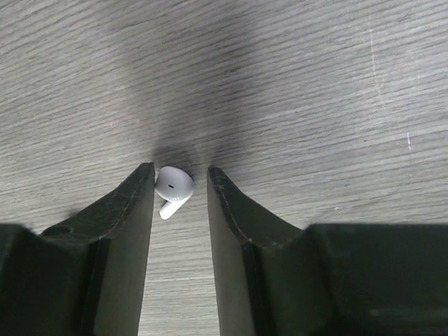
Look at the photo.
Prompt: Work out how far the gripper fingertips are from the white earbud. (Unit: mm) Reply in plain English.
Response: Around 5 mm, I'd say.

